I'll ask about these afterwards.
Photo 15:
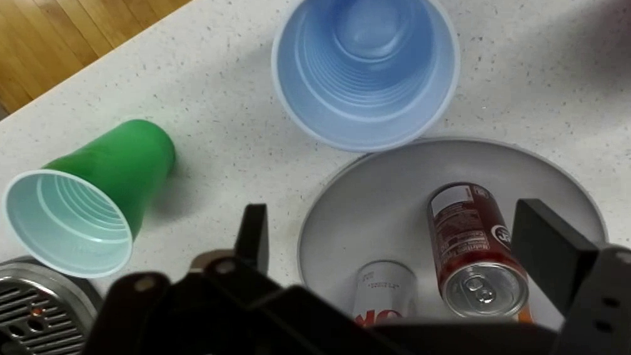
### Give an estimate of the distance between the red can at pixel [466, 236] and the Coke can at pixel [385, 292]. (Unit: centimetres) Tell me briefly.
Roughly 10.7 centimetres.

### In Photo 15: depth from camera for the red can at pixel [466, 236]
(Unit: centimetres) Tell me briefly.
Approximately 31.6 centimetres.

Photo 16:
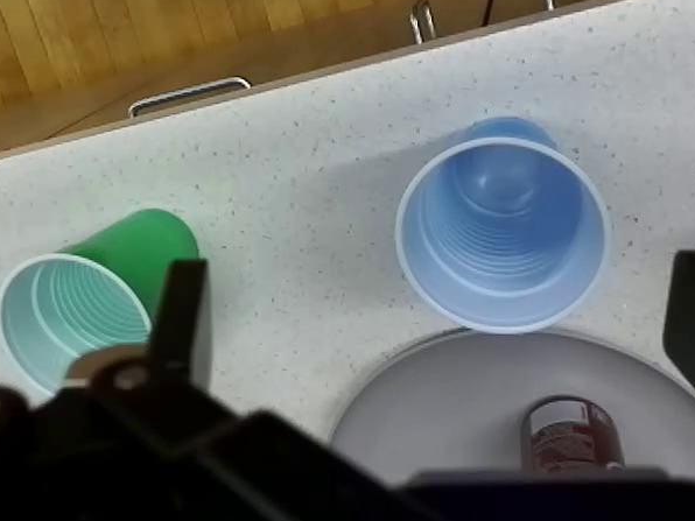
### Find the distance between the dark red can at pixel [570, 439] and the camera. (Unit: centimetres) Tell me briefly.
Estimated at 49.2 centimetres.

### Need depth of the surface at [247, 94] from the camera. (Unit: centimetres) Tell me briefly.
Roughly 50.1 centimetres from the viewpoint.

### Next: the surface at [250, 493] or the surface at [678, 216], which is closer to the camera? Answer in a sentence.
The surface at [250, 493] is nearer the lens.

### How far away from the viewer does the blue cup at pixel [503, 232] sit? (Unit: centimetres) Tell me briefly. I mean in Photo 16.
Maybe 47.8 centimetres.

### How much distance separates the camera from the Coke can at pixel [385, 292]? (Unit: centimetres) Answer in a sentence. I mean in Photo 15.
It's roughly 39.5 centimetres from the lens.

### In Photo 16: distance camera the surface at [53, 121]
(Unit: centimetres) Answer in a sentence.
I'd say 122.9 centimetres.

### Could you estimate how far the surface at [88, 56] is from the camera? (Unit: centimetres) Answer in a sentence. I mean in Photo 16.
I'd say 143.3 centimetres.

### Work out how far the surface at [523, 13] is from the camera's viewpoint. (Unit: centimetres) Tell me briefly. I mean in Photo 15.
Around 31.0 centimetres.

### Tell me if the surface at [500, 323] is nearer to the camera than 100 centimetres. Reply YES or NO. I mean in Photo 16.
YES

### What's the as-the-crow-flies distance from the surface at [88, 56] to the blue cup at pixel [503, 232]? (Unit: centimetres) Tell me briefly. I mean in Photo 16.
Approximately 114.7 centimetres.

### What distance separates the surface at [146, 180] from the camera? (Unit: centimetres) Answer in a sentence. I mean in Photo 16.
Its depth is about 53.5 centimetres.

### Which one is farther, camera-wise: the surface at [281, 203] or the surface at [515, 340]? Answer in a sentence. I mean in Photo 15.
The surface at [281, 203] is further away.

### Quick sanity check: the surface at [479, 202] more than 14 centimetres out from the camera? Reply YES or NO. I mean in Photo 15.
YES

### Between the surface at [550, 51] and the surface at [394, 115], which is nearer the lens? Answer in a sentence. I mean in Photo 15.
The surface at [394, 115] is closest.

